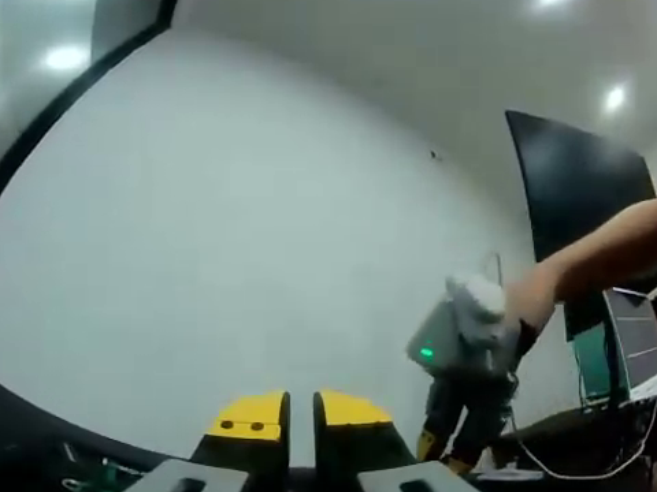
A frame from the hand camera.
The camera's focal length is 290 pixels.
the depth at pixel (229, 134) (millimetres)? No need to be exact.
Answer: 878 mm
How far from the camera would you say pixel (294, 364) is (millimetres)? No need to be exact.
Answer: 666 mm
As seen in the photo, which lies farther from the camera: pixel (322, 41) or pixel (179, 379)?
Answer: pixel (322, 41)
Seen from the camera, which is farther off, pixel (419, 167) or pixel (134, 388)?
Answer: pixel (419, 167)
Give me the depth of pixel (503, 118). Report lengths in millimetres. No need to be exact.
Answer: 1410 mm
